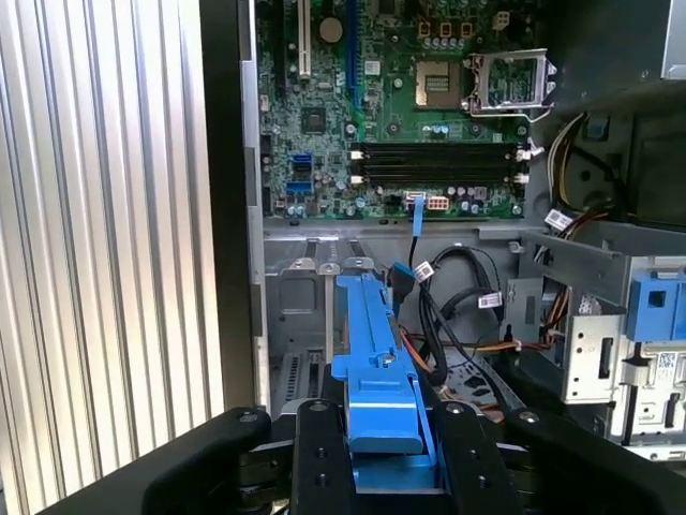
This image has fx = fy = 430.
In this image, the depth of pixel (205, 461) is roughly 0.094 meters.
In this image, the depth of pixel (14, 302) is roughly 0.404 meters.
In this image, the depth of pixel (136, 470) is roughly 0.087 meters.
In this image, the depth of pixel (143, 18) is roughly 0.367 meters.
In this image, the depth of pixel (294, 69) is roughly 0.354 meters.
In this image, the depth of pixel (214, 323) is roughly 0.417 meters.
